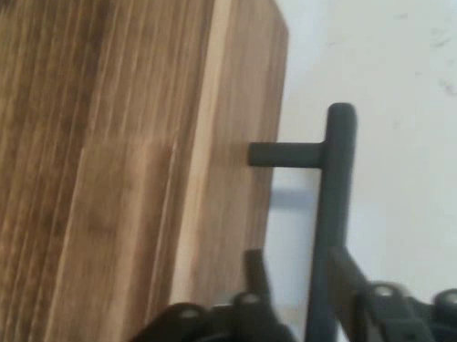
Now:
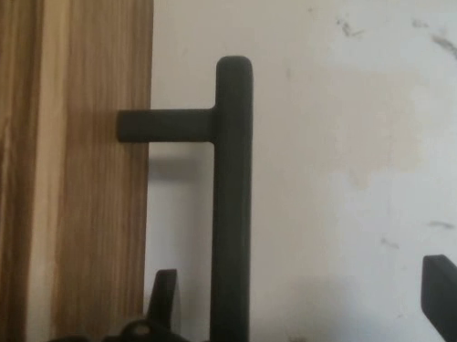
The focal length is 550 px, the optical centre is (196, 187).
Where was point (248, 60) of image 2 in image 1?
[353, 106]
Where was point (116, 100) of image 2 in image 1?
[249, 134]
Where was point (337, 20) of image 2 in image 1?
[442, 82]
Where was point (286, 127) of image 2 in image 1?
[391, 167]
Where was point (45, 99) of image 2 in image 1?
[201, 122]
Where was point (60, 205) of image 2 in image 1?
[204, 195]
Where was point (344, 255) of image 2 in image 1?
[437, 280]
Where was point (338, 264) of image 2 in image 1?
[431, 287]
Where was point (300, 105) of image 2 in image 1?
[404, 150]
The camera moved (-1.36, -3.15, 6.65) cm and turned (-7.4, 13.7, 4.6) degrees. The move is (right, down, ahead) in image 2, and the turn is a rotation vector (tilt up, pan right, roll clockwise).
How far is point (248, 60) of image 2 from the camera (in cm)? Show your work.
Same point in image 1: (353, 106)
Lens distortion: small
With the camera's turn undone = (353, 106) rotated by (7.4, -13.7, -4.6) degrees = (210, 29)
Shift in x = 210 − 248 = -38 px
Pixels from centre = 210 − 196 = 14 px
Depth = (focal length × move right − pixels from centre × move ahead) / shift = (550 × (-1.36) − 14 × 6.65) / (-38) = (-748 − 93.1) / (-38) = -841.1 / (-38) = 22.1 cm
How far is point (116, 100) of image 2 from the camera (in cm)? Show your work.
Same point in image 1: (249, 134)
Lens distortion: small
With the camera's turn undone = (249, 134) rotated by (7.4, -13.7, -4.6) degrees = (109, 61)
Shift in y = 61 − 100 = -39 px
Pixels from centre = 61 − 187 = -126 px
Depth = (focal length × move down − pixels from centre × move ahead) / shift = (550 × (-3.15) − (-126) × 6.65) / (-39) = (-1732.5 − (-837.9)) / (-39) = -894.6 / (-39) = 22.9 cm
